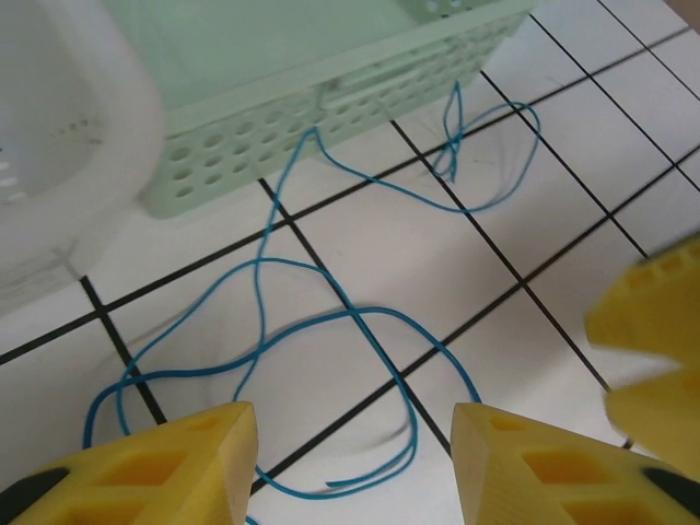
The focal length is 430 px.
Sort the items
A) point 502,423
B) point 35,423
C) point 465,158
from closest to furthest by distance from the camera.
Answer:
point 502,423
point 35,423
point 465,158

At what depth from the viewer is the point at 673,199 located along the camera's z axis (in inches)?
12.69

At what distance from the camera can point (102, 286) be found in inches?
7.70

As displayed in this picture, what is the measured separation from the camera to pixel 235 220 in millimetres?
226

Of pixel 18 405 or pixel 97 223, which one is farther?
pixel 18 405

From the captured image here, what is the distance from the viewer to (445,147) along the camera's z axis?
28.5cm

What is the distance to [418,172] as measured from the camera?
0.886 ft

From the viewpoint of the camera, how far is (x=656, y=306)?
0.166 meters

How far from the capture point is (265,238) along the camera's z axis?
0.225 m

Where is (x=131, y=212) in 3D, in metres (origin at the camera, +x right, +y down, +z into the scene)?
(-0.107, -0.026, 0.213)

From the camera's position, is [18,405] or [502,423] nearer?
[502,423]

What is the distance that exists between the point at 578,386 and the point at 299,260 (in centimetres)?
16.7

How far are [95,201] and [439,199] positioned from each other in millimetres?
201

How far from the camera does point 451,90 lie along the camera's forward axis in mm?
293

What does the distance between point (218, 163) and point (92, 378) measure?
107mm

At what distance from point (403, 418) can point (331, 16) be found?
271mm

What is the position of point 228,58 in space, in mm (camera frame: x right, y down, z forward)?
(-74, -128, 266)

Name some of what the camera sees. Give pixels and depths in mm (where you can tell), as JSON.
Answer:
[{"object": "pale green perforated basket", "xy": [329, 100], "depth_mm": 206}, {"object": "white tiled table", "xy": [438, 241], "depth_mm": 252}, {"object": "thin blue wire", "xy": [261, 263]}]
